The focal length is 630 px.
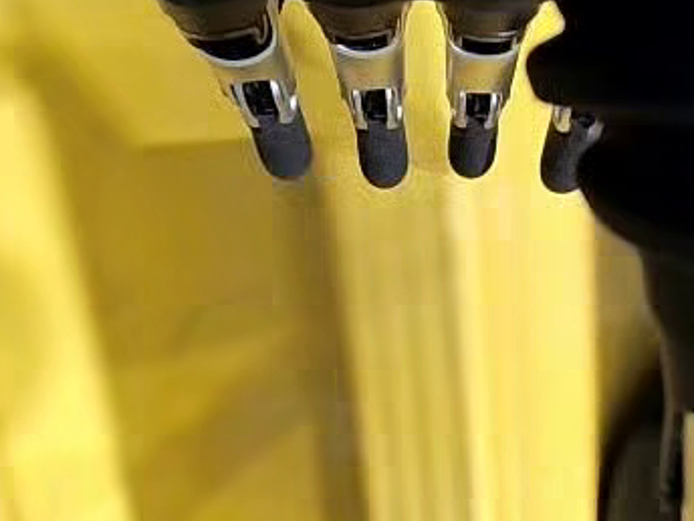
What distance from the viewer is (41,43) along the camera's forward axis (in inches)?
16.03

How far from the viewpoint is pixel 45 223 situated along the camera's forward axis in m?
0.420

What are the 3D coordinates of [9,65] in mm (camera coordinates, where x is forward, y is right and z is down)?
(396, -191, -110)

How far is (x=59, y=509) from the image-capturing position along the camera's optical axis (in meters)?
0.442

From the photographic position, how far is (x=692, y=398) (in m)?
0.074

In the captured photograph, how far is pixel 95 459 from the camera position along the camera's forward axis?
1.506 ft

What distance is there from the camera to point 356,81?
0.172 m

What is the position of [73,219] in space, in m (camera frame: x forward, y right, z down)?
(0.433, -0.174, -0.025)

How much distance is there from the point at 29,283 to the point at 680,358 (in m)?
0.417

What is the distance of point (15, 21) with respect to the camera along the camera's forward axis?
395 millimetres

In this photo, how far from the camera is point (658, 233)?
67mm

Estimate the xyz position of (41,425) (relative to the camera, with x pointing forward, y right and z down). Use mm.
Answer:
(430, -197, 108)

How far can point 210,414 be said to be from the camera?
536 millimetres
